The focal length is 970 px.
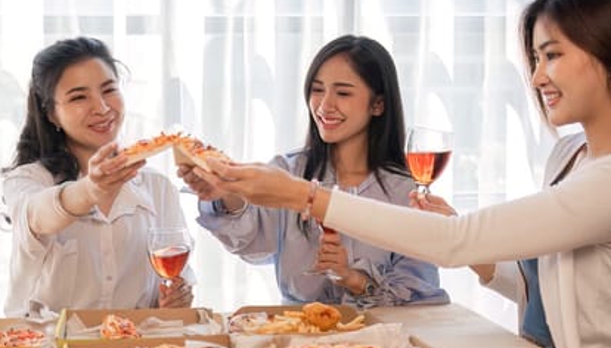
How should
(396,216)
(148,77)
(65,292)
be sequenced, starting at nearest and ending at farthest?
(396,216)
(65,292)
(148,77)

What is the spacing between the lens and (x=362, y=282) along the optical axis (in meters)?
2.61

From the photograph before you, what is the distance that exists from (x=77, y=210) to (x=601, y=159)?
123 cm

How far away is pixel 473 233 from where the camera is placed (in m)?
2.02

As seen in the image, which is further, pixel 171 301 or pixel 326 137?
pixel 326 137

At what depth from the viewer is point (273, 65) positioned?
3.91 m

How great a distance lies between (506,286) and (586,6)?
30.7 inches

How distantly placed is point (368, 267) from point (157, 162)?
55.9 inches

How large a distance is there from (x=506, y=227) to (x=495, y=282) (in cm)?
57

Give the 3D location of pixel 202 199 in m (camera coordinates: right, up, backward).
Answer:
(-0.28, -0.07, -2.65)

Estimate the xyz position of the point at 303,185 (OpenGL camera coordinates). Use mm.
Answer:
(-5, -24, -2079)

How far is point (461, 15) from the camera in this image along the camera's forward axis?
407 centimetres

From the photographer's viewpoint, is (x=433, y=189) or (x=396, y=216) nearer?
(x=396, y=216)

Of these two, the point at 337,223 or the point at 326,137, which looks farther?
the point at 326,137

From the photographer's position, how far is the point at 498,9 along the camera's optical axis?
4073 mm

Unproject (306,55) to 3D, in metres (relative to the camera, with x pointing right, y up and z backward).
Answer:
(0.00, 0.48, -3.92)

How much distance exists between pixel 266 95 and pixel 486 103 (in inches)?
36.7

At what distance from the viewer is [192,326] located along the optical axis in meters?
2.09

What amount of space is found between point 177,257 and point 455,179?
226 cm

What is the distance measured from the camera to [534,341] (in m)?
2.30

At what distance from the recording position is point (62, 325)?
1.97 metres

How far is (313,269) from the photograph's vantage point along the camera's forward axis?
2668mm

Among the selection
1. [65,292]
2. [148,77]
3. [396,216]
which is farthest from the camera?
[148,77]
